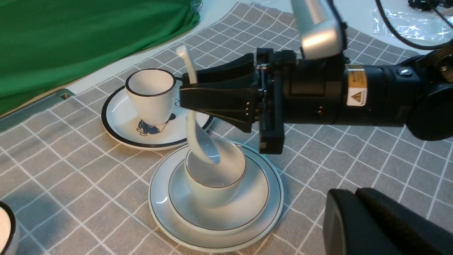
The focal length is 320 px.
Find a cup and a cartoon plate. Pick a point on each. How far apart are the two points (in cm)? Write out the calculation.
Cup: pixel (151, 82), depth ≈ 52.1 cm
Cartoon plate: pixel (142, 136), depth ≈ 52.0 cm
Gap in the image plane ≈ 8.9 cm
Depth gap = 52.1 - 52.0 = 0.1 cm
Straight-line distance = √(gap in the image plane² + depth gap²) = √(8.9² + 0.1²) = 8.9 cm
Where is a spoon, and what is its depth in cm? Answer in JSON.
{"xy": [202, 145], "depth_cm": 34.6}
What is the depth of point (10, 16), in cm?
50.4
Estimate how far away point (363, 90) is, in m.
0.277
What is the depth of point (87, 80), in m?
0.635
